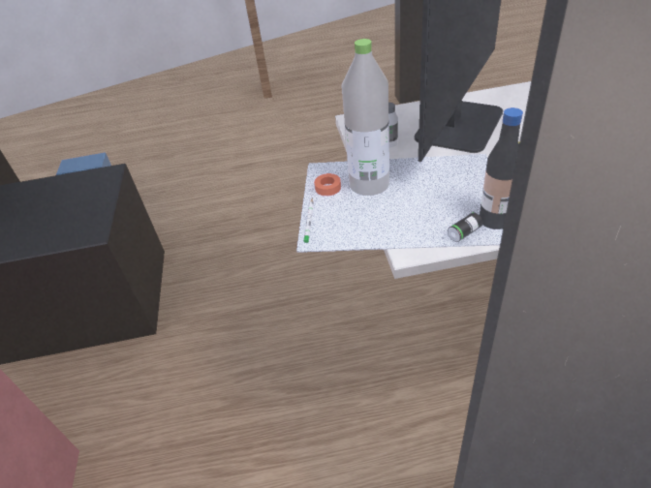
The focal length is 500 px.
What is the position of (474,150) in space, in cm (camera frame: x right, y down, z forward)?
(34.1, -21.4, 114.5)

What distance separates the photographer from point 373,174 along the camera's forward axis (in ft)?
3.387

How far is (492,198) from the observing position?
91.2cm

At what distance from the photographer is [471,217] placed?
36.90 inches

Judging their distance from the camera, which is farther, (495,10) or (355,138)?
(495,10)

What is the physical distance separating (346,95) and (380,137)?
10.9 centimetres

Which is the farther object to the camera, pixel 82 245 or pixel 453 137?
pixel 82 245

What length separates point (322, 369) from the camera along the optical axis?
170.0cm

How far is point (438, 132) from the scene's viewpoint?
106.5cm

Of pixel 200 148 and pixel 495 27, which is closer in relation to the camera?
pixel 495 27

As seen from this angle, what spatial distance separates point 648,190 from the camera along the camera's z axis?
0.353 metres

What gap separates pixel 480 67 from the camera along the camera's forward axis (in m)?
1.270

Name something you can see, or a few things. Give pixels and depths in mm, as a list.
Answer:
- bottle (366, 122): 950 mm
- battery (465, 227): 924 mm

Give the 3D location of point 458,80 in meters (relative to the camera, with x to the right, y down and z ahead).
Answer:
(0.295, -0.361, 1.106)

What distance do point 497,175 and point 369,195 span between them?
283 mm

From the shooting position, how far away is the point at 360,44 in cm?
88.5

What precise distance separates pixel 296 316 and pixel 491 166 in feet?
3.794

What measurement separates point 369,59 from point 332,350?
110.9 centimetres
